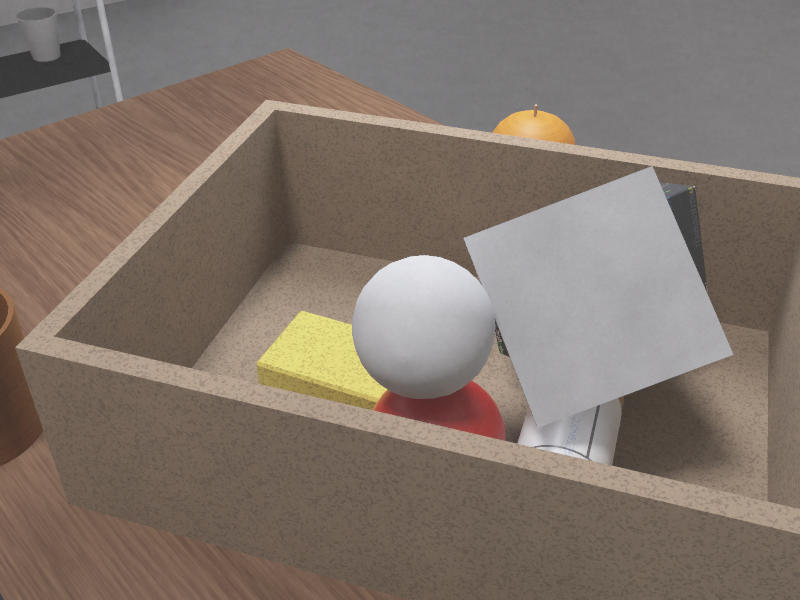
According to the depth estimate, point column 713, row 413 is 58.3 cm from the camera.
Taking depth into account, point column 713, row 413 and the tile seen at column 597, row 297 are 16.4 cm apart.
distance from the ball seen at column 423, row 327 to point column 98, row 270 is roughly 19.7 cm
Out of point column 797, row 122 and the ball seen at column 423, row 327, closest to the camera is the ball seen at column 423, row 327.
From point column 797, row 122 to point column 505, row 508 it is 214.2 cm.
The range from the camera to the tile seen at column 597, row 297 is 47.4 cm.
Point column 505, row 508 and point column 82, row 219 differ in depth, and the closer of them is point column 505, row 508.
